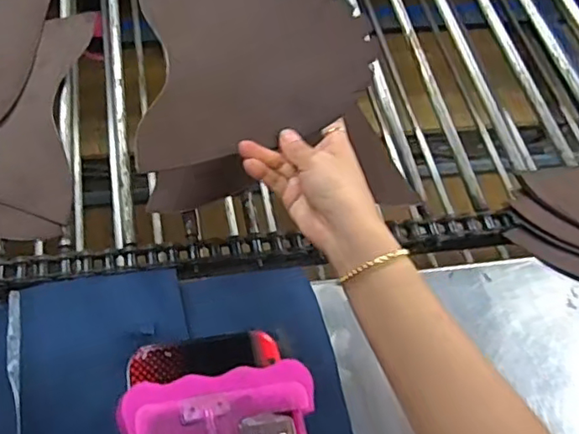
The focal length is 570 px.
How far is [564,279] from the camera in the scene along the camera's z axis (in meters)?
0.557

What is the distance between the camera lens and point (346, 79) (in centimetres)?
50.1

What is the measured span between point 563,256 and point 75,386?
44.4cm

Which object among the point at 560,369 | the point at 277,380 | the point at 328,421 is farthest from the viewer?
the point at 560,369

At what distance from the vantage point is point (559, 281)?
0.554m

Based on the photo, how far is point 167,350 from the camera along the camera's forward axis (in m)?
0.361

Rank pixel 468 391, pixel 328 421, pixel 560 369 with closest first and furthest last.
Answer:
pixel 468 391 < pixel 328 421 < pixel 560 369

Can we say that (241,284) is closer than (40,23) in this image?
Yes

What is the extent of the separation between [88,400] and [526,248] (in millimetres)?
404

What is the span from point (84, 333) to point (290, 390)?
0.596 ft

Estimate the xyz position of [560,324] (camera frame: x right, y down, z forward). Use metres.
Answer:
(0.222, 0.086, 0.538)

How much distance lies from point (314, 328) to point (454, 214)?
7.73 inches

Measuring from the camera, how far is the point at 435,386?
41.0 cm

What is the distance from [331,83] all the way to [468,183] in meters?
0.193

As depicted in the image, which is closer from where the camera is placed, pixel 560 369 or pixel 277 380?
pixel 277 380

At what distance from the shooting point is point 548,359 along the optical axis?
1.711 ft

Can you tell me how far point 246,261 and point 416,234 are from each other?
0.547 feet

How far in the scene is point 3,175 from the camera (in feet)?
1.636

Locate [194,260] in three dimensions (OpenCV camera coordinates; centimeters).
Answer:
(-8.8, 3.8, 51.5)

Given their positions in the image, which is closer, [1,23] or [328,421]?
[328,421]

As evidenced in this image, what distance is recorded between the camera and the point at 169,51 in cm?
51.7

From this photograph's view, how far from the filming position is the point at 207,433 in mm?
314

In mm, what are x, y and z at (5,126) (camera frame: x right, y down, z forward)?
(-278, -88, 513)
